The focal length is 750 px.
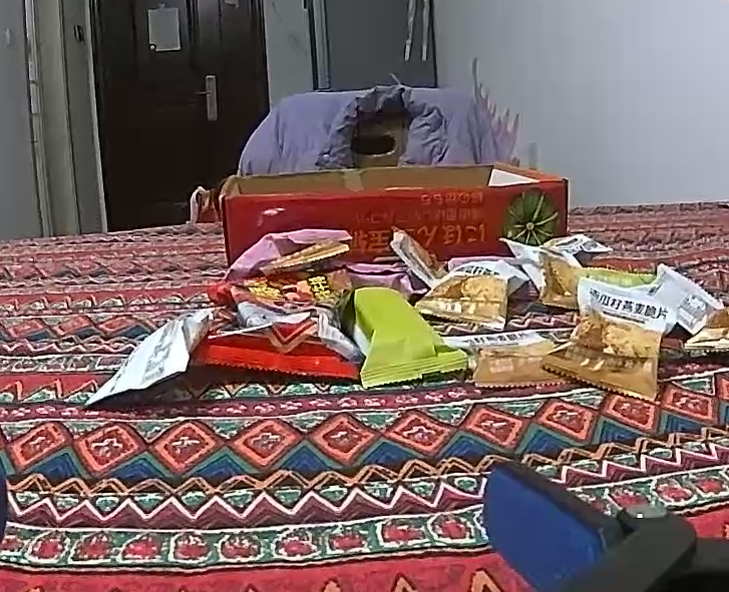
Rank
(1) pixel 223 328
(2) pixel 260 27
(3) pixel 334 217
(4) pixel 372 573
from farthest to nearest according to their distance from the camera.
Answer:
(2) pixel 260 27
(3) pixel 334 217
(1) pixel 223 328
(4) pixel 372 573

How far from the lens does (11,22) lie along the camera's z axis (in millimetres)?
3149

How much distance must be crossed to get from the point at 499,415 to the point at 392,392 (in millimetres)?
62

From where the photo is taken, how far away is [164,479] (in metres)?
0.298

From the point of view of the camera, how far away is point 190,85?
191.74 inches

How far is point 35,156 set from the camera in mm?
3586

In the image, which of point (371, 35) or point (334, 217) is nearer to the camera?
point (334, 217)

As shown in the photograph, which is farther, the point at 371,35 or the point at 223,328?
the point at 371,35

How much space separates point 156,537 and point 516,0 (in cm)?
229.0

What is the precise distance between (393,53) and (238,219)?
283.3cm

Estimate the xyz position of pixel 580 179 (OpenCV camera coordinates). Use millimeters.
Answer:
(581, -304, 1931)

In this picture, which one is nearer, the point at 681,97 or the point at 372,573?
the point at 372,573

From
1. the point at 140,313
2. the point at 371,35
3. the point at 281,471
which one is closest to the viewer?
the point at 281,471

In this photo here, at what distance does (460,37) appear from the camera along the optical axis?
291.2cm

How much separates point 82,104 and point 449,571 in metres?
4.908

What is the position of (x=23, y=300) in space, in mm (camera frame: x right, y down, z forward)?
(-288, 4, 591)

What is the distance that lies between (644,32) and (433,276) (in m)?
1.214

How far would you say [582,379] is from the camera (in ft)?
1.255

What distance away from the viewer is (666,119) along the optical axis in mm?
1454

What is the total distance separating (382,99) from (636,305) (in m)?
1.190

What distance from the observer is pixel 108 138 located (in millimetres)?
4854

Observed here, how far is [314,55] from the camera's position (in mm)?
3299

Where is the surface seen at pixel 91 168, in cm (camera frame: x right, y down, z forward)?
(-180.7, -85.7, 472.3)
